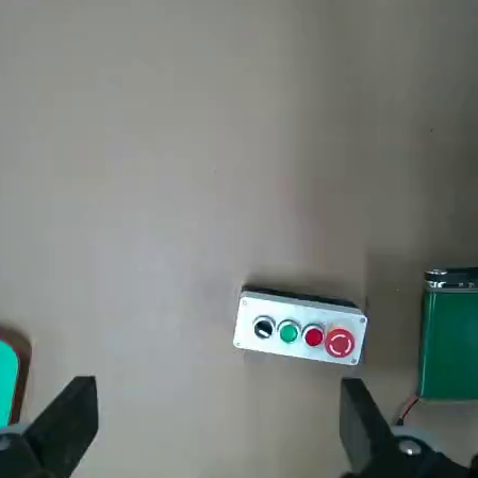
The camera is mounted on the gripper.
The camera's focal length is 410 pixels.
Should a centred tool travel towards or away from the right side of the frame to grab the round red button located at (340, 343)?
Towards.
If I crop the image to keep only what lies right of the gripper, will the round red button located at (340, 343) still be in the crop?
Yes.
